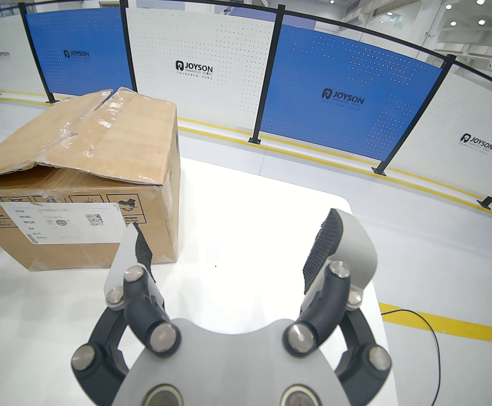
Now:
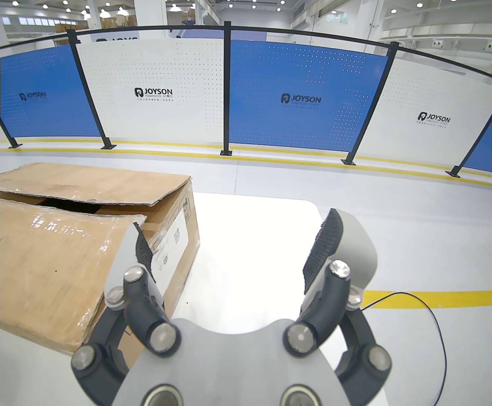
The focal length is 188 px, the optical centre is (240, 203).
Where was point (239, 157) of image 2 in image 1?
[267, 147]
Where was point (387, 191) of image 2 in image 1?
[413, 209]
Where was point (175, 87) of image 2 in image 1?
[216, 65]
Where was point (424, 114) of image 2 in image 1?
[468, 136]
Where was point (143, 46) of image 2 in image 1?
[189, 19]
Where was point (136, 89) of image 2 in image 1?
[177, 62]
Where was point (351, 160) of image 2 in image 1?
[382, 169]
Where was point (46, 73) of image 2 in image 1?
[93, 33]
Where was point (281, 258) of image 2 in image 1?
[311, 245]
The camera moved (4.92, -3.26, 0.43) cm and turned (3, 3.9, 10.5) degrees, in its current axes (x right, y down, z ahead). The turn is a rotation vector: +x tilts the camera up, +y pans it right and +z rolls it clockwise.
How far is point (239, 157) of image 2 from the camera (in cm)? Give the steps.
Match in image 1: (267, 147)
Lens distortion: small
Corrected for the turn = (267, 147) rotated by (-3, -3.9, -10.5) degrees = (244, 155)
Disparity in x = 244 − 239 = 5 px, too small to triangulate
Estimated depth ≈ 216.6 cm
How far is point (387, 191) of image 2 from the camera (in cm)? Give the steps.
Match in image 1: (413, 209)
Lens distortion: too large to triangulate
Estimated depth ≈ 177.3 cm
